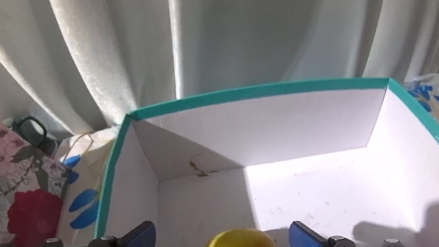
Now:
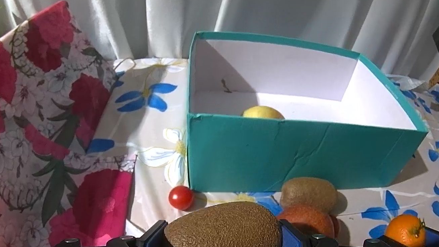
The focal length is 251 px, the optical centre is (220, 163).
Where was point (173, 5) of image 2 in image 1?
[108, 61]
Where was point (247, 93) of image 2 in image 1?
[230, 170]
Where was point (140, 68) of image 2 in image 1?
[97, 147]
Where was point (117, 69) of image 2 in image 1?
[71, 153]
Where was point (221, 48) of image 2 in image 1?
[170, 124]
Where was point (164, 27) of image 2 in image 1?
[108, 91]
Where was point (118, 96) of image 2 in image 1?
[72, 200]
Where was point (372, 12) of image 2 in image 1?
[386, 0]
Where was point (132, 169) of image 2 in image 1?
out of view
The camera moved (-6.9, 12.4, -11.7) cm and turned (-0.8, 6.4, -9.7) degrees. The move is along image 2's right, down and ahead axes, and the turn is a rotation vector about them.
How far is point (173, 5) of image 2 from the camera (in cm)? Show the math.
In image 1: (108, 61)
Lens distortion: too large to triangulate
Depth by eye ≈ 38.8 cm
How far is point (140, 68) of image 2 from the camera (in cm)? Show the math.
In image 1: (97, 147)
Lens distortion: too large to triangulate
Depth by eye ≈ 45.7 cm
